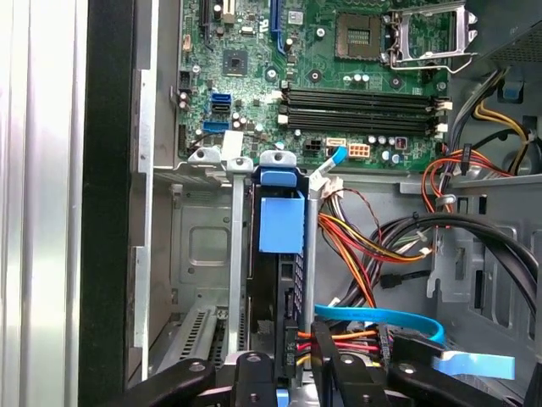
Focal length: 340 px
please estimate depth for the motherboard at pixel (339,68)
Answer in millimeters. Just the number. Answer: 300
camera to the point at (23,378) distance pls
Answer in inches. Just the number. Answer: 12.0
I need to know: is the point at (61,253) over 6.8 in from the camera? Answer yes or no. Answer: yes
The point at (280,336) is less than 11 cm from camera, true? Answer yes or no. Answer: no
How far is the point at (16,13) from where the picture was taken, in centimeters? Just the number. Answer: 29.7
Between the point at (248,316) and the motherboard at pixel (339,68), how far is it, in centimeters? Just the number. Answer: 23.6
